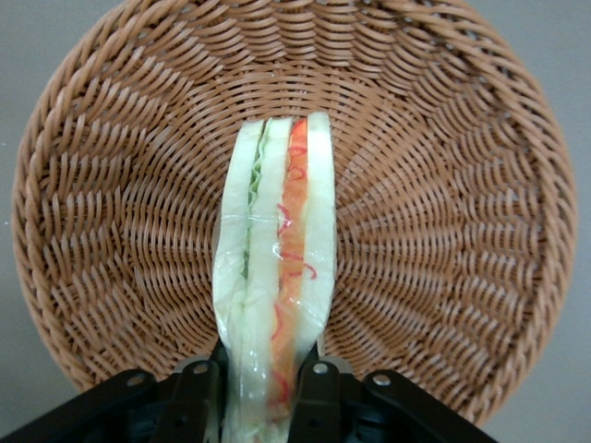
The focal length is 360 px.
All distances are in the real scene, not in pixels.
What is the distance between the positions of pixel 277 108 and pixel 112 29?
0.09 meters

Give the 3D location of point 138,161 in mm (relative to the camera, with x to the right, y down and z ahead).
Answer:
(-98, -40, 219)

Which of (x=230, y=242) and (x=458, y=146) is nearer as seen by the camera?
(x=230, y=242)

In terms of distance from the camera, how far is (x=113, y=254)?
9.05 inches

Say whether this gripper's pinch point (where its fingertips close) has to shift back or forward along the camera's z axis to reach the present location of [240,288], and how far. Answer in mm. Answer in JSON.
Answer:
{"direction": "back", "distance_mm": 33}

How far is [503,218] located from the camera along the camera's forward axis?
0.653 feet

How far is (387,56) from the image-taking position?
18.5cm

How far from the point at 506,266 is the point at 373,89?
0.13 meters

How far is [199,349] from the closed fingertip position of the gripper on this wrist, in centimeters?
10.7

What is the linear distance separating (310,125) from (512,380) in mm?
178

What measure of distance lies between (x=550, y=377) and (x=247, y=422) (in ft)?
0.84

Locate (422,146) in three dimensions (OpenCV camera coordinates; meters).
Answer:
(0.075, -0.048, 0.214)

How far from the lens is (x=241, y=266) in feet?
0.44

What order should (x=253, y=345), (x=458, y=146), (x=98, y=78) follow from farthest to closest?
(x=458, y=146) > (x=98, y=78) > (x=253, y=345)

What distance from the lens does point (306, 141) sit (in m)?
0.15

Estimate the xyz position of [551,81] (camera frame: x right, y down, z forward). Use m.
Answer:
(0.155, -0.089, 0.218)

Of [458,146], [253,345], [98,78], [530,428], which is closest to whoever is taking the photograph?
[253,345]

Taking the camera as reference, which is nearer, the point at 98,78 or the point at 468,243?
the point at 98,78

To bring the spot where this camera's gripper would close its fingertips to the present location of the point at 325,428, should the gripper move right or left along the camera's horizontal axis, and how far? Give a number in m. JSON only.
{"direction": "right", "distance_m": 0.019}

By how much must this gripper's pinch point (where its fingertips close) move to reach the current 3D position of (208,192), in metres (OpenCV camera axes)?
(-0.043, -0.073, 0.058)

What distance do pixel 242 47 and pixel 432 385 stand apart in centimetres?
22.9

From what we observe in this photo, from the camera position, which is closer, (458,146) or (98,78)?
(98,78)

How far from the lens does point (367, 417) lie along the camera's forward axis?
0.343 ft

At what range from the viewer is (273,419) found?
120 mm

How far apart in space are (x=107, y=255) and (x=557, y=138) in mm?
257

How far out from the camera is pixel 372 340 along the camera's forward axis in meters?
0.24

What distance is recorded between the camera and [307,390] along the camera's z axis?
0.340 ft
